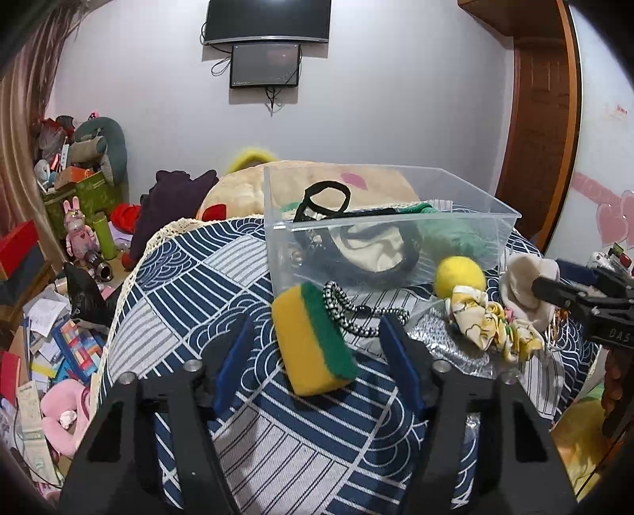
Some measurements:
Q1. Rejecting the object shown lower in the frame, which of the sponge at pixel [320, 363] or the yellow ball would be chosen?
A1. The yellow ball.

Q2. Would the claim 'the sponge sits to the left of the yellow ball from the camera's view' be accurate?
A2. Yes.

Q3. After rotating the picture a whole turn, is the sponge on the left or right of the yellow ball?
A3. Left.

Q4. Using the usual image convention with the origin at the top-left corner, which has a greater row index: the sponge or the yellow ball?
A4. The sponge.

